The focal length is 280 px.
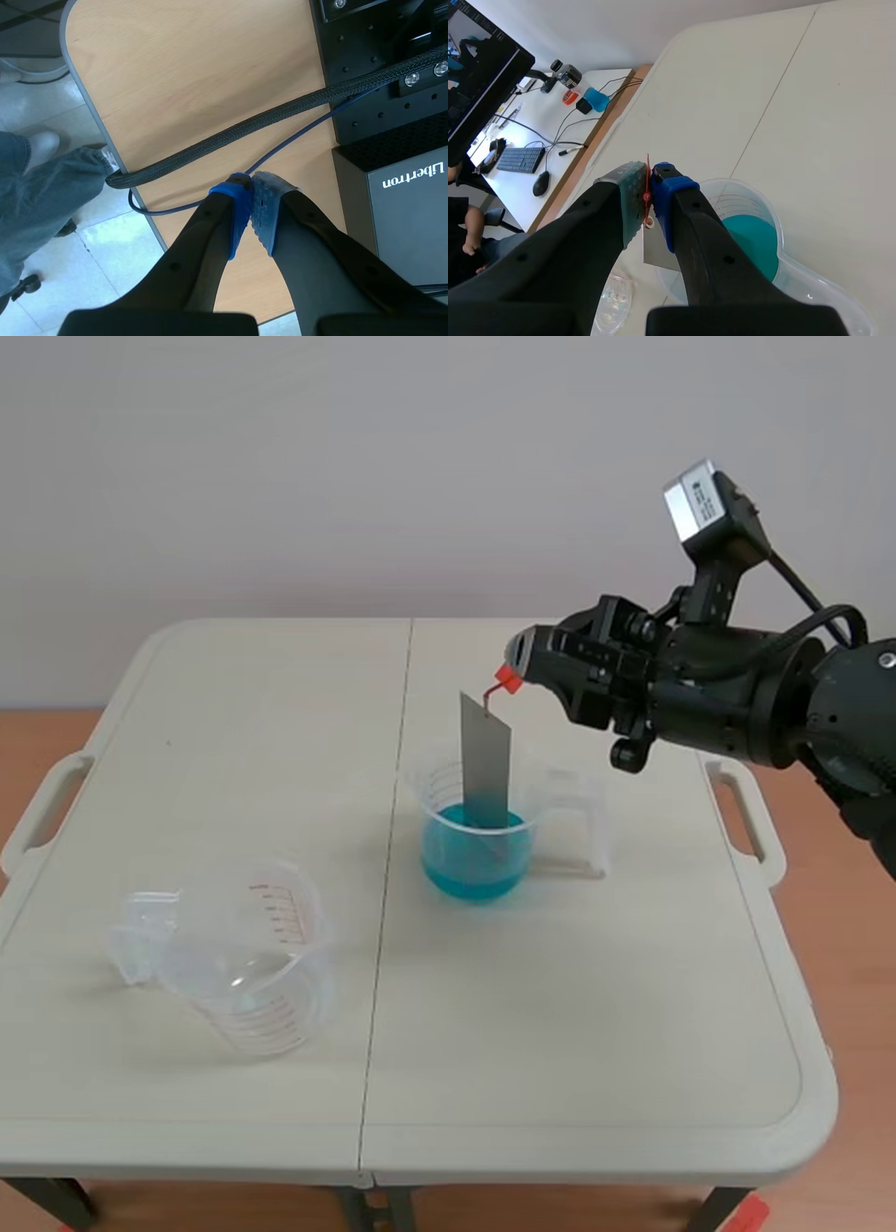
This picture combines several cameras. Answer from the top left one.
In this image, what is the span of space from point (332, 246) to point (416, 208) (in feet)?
0.818

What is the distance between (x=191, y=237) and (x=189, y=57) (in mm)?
240

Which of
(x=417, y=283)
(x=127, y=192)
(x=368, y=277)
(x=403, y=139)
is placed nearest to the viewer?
(x=368, y=277)

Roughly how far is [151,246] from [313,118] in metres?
1.077

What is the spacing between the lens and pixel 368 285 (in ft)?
0.199

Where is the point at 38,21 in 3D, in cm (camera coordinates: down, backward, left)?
(-28.7, -51.8, 35.5)

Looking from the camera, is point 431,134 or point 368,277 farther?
point 431,134

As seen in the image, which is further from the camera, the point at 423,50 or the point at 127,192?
the point at 127,192

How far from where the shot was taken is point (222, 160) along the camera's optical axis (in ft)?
1.034

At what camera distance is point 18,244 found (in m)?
0.665

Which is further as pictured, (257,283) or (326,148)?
(257,283)

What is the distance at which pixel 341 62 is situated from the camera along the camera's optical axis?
0.281m

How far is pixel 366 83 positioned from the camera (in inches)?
10.07

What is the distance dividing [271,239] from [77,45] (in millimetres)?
268

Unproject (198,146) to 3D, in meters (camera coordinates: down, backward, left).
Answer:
(-0.027, -0.284, 0.028)

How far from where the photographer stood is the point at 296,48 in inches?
10.99

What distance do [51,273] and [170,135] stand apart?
1.296 m

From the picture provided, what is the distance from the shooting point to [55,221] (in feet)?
2.526

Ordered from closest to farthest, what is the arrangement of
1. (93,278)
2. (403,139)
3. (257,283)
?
(403,139)
(257,283)
(93,278)

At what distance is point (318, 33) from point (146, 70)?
175 mm

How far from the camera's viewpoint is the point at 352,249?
7.3 cm

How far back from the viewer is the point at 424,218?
0.271 metres

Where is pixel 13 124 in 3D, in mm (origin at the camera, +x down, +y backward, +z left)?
(-180, -1002, 781)
